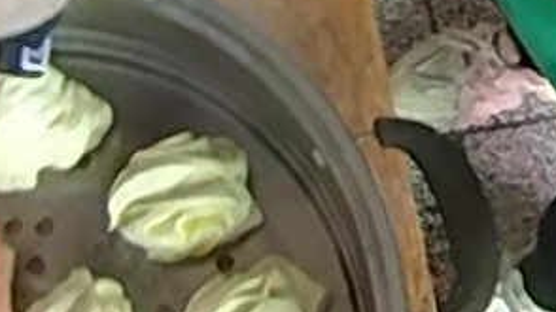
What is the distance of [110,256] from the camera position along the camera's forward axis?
1.625ft

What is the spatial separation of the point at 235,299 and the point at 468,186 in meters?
0.102

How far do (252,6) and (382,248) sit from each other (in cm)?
15.9

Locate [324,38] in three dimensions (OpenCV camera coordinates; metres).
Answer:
(0.021, -0.054, 0.516)

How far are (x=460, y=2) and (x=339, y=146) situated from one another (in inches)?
38.23

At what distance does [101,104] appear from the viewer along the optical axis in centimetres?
49.4

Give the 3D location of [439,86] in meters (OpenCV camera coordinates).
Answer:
(0.184, -0.079, 1.270)

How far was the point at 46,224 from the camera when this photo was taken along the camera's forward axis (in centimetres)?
50.4

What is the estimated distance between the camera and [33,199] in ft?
1.663

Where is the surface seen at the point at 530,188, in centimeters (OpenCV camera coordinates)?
(29.5, 3.8, 130.2)

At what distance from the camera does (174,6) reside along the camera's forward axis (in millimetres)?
450

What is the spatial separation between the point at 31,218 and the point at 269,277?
0.118 metres

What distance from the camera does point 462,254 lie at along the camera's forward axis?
0.415 m

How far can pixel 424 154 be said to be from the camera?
0.430 metres

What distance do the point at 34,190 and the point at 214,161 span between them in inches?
3.32

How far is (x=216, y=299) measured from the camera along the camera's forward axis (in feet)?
1.477

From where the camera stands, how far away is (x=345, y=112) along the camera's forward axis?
0.504 meters
